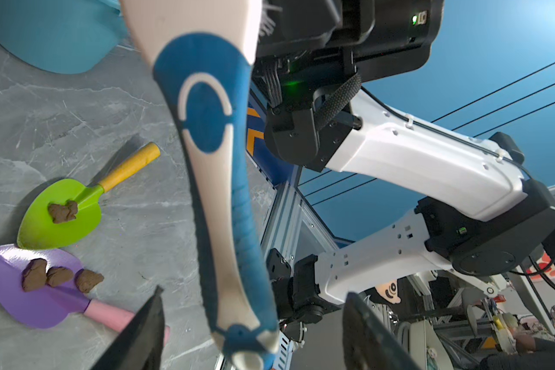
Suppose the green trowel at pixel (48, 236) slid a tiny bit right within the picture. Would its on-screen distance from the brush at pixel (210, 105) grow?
no

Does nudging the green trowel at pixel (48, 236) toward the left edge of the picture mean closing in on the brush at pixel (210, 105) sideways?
no

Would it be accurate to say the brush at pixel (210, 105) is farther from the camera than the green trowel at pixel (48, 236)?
no

